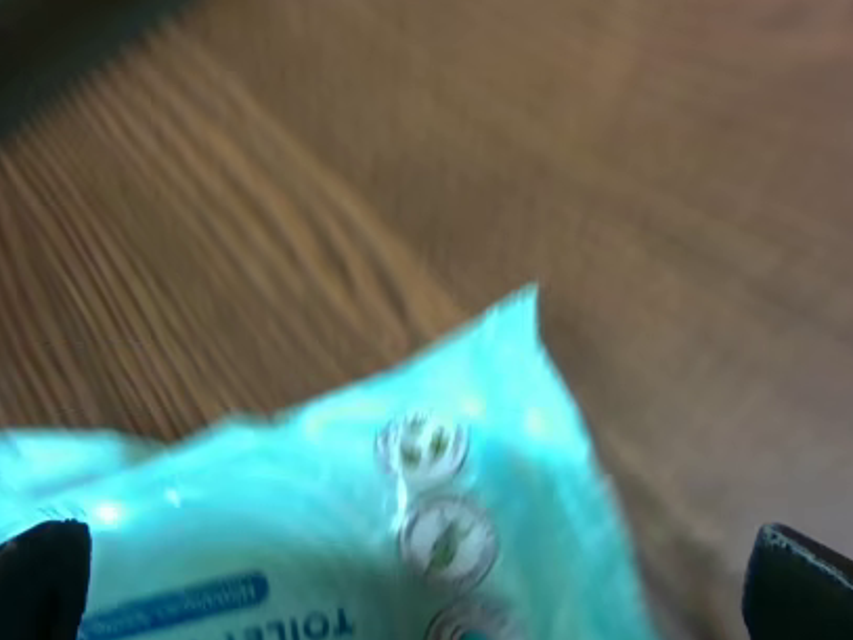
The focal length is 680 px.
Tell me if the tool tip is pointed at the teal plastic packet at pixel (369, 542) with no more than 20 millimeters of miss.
yes
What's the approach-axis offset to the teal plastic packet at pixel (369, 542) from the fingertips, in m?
0.007 meters
